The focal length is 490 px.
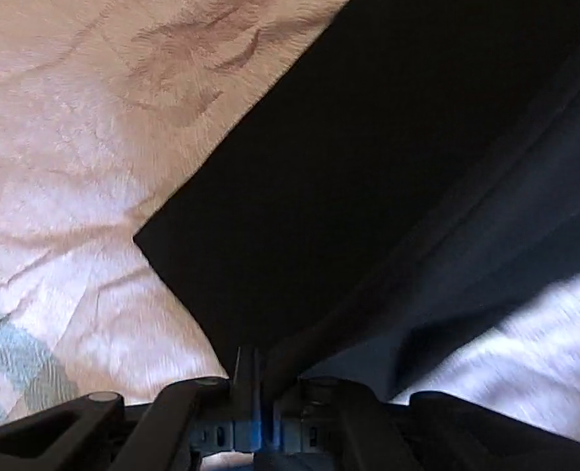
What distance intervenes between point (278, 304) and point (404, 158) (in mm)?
114

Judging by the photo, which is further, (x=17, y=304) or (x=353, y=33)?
(x=17, y=304)

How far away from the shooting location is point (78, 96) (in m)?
0.350

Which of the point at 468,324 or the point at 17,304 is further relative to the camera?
the point at 17,304

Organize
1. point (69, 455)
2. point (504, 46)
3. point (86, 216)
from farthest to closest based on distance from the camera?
point (86, 216), point (504, 46), point (69, 455)

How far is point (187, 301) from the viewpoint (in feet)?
1.054

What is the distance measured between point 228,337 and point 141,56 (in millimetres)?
206

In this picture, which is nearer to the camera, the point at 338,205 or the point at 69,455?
the point at 69,455

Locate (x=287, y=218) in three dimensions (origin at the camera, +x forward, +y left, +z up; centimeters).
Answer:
(29.4, 0.1, 1.0)

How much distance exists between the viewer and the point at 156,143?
1.070ft

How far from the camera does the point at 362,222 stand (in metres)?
0.278

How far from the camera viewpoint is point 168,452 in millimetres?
73

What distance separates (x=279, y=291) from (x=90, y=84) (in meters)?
0.215

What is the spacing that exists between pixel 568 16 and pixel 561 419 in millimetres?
236

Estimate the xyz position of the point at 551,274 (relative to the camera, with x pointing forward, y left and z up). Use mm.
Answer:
(245, -145, -21)

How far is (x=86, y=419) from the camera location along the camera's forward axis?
8.3 cm

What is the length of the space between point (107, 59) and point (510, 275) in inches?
12.30

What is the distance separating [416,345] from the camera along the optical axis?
0.275m

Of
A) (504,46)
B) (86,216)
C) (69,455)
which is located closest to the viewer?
(69,455)

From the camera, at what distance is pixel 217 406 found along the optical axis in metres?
0.105

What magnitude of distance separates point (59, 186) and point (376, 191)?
0.809 feet

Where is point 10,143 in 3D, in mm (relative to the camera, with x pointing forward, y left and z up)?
(381, 246, 84)

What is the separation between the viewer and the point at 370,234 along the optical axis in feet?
0.905
